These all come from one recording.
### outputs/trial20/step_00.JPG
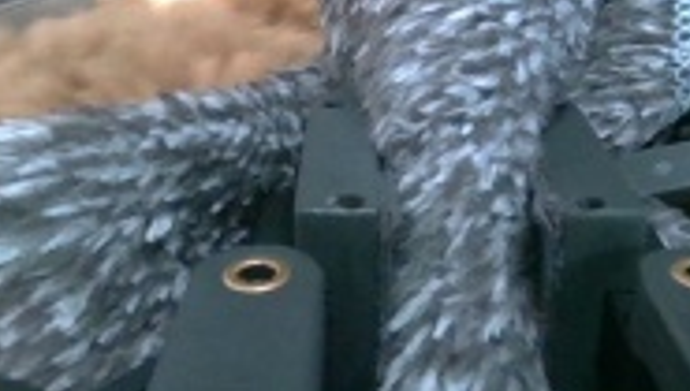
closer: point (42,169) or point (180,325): point (180,325)
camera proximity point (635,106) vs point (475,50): point (475,50)
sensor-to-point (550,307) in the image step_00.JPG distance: 85 millimetres
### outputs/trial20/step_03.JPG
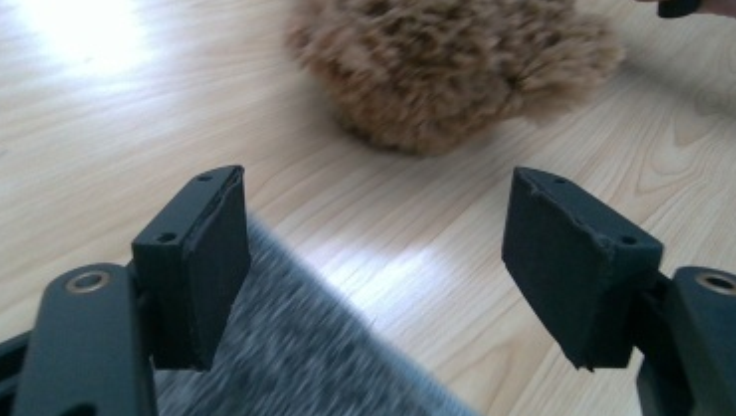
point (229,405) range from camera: 144 millimetres
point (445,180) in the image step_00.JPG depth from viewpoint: 90 millimetres
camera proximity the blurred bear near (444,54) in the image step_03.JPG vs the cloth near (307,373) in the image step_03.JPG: the cloth
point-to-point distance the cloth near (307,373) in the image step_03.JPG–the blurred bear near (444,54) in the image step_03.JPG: 147 millimetres
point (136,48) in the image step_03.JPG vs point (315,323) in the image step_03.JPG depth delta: 87 millimetres
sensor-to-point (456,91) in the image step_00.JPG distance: 93 millimetres
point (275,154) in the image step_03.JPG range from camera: 221 millimetres
